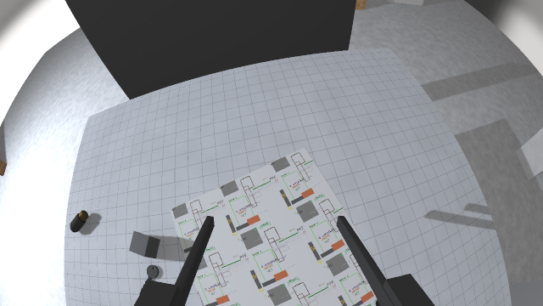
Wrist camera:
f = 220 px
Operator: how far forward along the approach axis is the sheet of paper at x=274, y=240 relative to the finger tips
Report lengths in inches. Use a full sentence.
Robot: Moving straight along its axis, the tool tip reaches the level of the sheet of paper at x=274, y=240 after 2.9in.
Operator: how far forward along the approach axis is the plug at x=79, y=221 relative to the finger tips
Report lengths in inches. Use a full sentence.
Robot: Moving straight along its axis, the tool tip reaches the level of the plug at x=79, y=221 after 3.4in.
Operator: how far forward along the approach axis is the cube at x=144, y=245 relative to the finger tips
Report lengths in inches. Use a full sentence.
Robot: Moving straight along its axis, the tool tip reaches the level of the cube at x=144, y=245 after 2.2in.
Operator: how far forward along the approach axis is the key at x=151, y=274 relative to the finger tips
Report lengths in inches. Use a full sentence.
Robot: Moving straight along its axis, the tool tip reaches the level of the key at x=151, y=274 after 1.9in.
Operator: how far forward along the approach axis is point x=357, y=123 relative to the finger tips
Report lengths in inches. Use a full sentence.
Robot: Moving straight along its axis, the tool tip reaches the level of point x=357, y=123 after 6.8in.
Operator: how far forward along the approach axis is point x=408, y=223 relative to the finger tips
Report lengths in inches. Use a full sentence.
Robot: Moving straight along its axis, the tool tip reaches the level of point x=408, y=223 after 2.5in.
